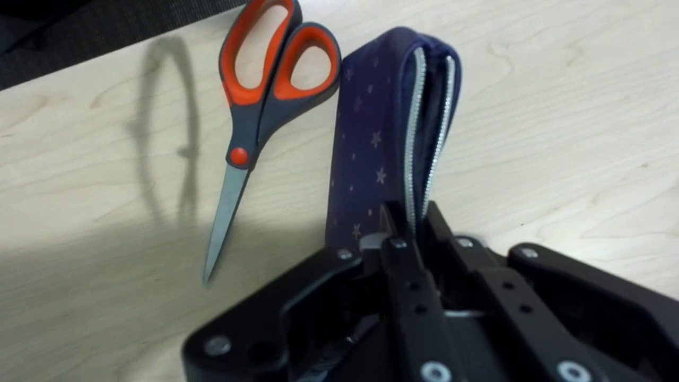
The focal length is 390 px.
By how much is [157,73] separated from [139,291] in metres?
0.162

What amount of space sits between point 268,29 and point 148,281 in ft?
0.668

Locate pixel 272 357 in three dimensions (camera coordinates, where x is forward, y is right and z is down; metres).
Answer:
(0.086, -0.015, 0.037)

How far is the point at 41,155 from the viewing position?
0.271m

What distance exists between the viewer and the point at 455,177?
10.89 inches

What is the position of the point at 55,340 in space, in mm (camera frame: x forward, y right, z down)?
(306, -224, 116)

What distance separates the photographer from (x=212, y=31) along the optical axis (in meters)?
0.253

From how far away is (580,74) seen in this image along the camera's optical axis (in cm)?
26.0

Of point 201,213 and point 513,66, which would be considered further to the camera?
point 201,213

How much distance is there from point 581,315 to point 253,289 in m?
0.235

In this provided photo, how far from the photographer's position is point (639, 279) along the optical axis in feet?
0.971

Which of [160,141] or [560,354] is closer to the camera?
[560,354]

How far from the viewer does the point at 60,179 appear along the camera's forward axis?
0.903ft

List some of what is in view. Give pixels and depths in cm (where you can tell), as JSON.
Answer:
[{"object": "dark blue bag", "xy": [366, 148]}, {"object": "scissors", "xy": [241, 137], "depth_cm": 25.8}]

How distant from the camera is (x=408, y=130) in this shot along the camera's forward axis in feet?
0.507

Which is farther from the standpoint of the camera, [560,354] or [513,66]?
[513,66]

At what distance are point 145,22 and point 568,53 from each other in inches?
40.05

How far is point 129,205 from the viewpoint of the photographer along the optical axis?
280 mm
